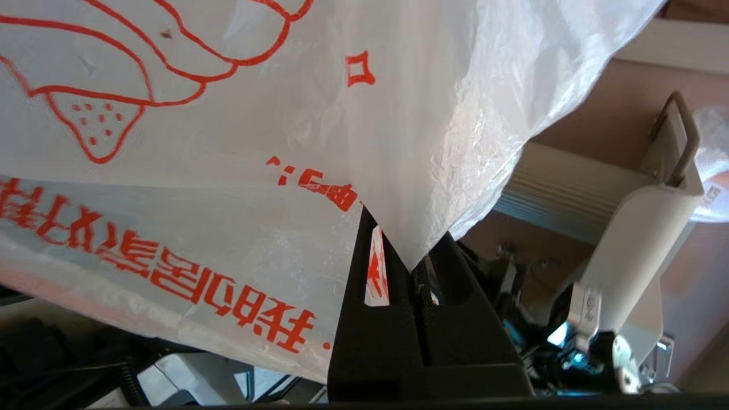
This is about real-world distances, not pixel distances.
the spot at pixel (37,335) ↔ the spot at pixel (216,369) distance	26 cm.
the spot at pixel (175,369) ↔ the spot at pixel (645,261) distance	64 cm.
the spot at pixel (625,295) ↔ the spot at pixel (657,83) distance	38 cm.
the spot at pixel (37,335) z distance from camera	55 cm.
